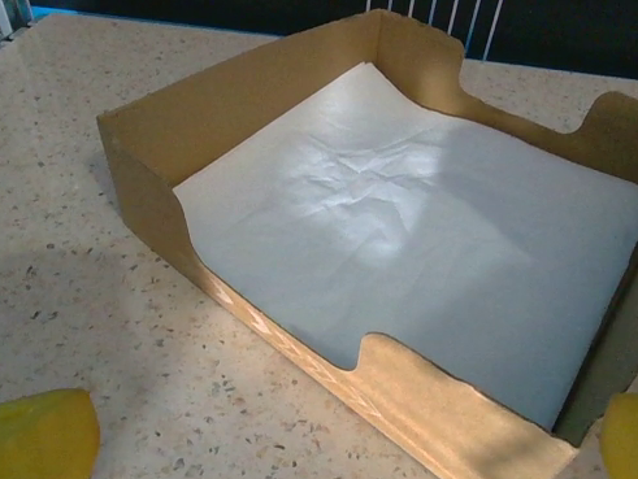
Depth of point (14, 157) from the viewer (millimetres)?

approx. 279 mm

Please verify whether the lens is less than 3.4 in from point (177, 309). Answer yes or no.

no

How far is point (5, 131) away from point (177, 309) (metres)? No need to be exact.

approx. 0.17 m

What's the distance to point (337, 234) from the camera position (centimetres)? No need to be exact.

approx. 23 cm

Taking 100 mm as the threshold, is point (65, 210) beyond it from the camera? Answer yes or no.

yes

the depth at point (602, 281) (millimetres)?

approx. 226 mm

